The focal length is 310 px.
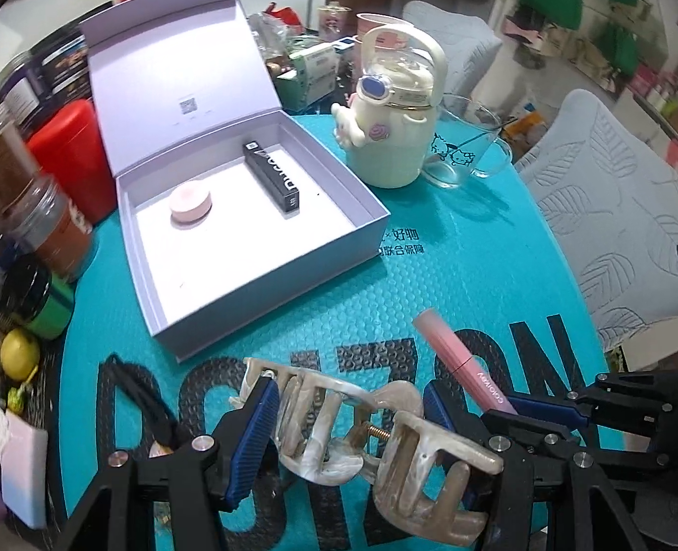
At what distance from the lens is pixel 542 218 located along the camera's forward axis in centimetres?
37.6

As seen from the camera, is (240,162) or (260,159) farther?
(240,162)

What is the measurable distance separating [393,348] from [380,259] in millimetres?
93

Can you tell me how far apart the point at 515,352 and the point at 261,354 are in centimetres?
24.8

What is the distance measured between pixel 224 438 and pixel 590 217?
22.27 inches

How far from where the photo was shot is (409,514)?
64 millimetres

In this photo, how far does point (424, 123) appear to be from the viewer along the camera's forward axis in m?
0.267

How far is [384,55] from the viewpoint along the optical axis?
25.1 cm

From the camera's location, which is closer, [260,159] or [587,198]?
[260,159]

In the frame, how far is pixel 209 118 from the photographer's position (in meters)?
0.309

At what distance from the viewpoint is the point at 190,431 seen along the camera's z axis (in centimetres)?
20.4

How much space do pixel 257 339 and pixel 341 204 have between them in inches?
6.65

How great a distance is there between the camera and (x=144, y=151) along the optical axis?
11.06 inches

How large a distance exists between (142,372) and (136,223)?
17.0cm

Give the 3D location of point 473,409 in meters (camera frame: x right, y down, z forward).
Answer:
(0.119, 0.117, 0.232)

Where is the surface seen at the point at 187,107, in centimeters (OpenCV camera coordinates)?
(-18.2, -20.7, 29.4)

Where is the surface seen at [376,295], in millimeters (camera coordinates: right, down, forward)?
(36, 19, 285)

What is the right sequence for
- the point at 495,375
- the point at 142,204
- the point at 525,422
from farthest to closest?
the point at 142,204 > the point at 495,375 > the point at 525,422

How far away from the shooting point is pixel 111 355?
21.0cm

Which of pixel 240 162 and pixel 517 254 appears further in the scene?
pixel 240 162

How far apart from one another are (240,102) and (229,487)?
389 millimetres

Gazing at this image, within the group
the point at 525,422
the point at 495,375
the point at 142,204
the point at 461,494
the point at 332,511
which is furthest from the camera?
the point at 142,204

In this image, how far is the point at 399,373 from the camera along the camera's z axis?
0.812ft
